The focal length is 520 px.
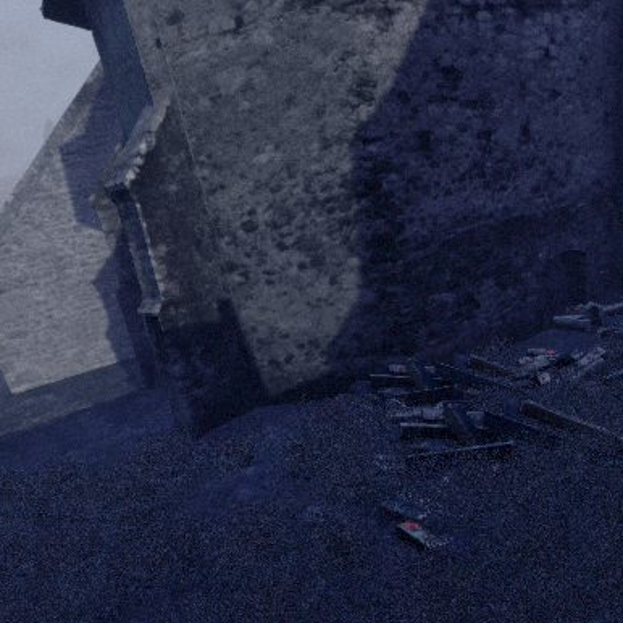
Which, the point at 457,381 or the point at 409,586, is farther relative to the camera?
the point at 457,381

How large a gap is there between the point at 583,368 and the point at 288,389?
500 centimetres

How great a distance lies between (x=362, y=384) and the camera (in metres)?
8.77

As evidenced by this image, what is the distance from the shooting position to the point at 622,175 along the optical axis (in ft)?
35.1

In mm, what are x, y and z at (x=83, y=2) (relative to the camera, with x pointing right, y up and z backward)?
(-3980, 5400, -10814)

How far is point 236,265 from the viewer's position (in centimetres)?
903

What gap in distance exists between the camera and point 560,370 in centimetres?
756

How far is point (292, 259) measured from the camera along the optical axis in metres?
8.76

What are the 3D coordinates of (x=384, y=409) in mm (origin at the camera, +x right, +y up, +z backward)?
(1045, -1391, -7038)

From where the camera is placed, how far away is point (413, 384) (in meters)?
8.19

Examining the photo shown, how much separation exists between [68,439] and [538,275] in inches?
377

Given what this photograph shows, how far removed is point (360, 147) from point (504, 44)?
3.19 metres

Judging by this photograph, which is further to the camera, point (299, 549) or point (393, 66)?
point (393, 66)

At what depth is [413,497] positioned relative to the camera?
17.2 ft

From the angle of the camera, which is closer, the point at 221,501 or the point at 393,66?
the point at 221,501

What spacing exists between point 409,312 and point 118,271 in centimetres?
643

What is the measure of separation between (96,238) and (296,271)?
326 inches

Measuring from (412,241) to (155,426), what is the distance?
5.73 metres

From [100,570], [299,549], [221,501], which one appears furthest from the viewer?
[221,501]

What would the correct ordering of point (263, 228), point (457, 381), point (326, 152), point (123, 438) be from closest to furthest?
point (457, 381), point (326, 152), point (263, 228), point (123, 438)

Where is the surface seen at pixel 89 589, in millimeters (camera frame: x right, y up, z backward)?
(-2169, -2764, -5037)

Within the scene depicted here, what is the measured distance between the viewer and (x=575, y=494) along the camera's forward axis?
15.9 ft

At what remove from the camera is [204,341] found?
8945mm
